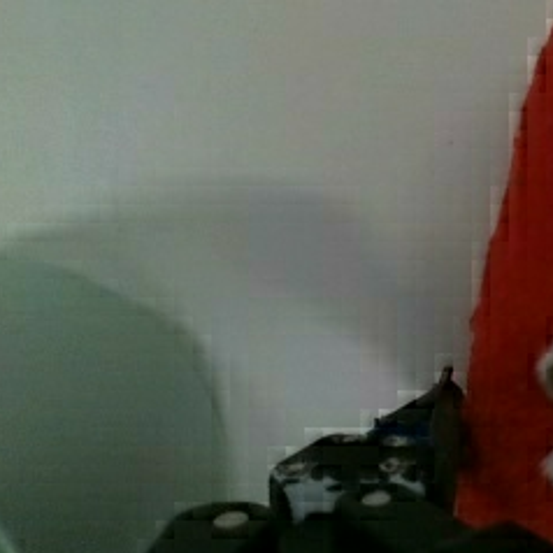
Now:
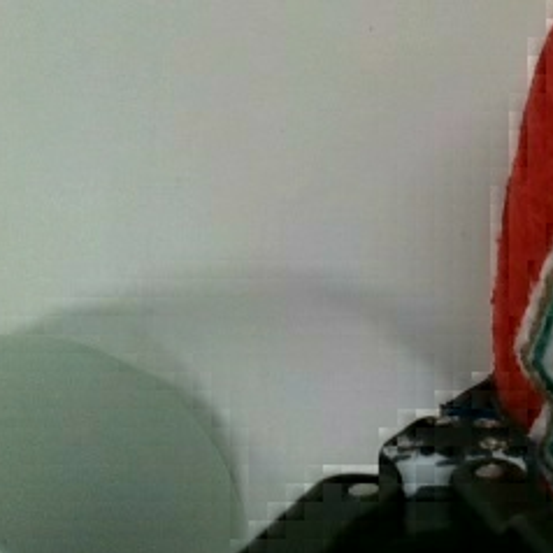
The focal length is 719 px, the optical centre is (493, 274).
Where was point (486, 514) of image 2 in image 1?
on the gripper
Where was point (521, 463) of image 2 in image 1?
on the gripper
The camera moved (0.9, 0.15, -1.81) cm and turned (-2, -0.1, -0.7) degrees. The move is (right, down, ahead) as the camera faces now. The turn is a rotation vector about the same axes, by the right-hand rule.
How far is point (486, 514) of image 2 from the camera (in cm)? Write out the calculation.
Match in image 1: it moves with the camera, so can't triangulate
Depth ~ 9.8 cm
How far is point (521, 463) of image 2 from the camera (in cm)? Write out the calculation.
Match in image 1: it moves with the camera, so can't triangulate
Depth ~ 11.6 cm
